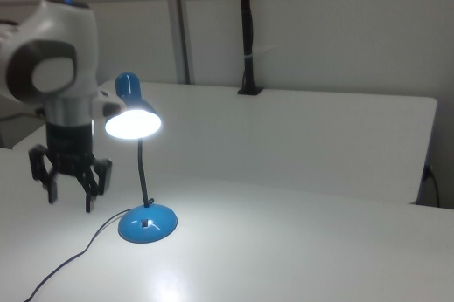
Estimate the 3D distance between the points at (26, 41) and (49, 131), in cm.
17.9
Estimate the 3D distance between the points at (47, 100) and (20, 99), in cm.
8.8
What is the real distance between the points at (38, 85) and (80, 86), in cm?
9.4
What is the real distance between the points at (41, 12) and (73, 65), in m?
0.081
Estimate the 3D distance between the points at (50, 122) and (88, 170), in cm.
11.0
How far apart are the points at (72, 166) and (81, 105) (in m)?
0.117
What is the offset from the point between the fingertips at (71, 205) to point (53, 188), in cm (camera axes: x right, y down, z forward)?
-2.9, -3.1, -1.1
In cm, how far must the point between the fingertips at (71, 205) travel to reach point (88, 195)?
5.8
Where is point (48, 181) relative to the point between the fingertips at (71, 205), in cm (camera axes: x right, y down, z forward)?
-3.4, -4.3, -3.0
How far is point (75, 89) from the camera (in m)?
0.788
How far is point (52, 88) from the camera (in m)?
0.724
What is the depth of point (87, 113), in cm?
82.0
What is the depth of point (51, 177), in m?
0.905
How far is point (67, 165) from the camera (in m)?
0.888
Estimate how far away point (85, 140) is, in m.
0.850
